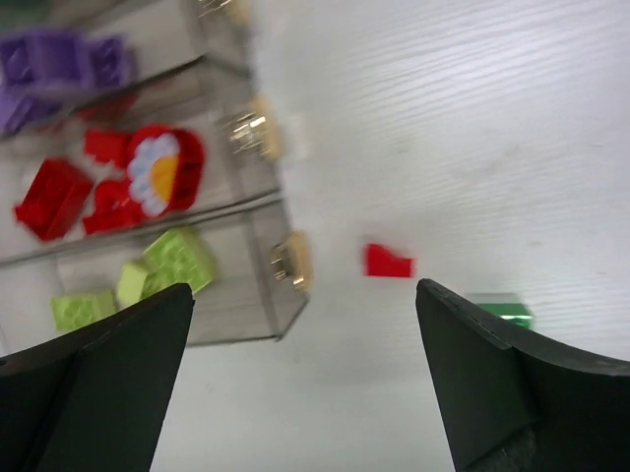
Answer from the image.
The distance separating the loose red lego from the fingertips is 116 mm.
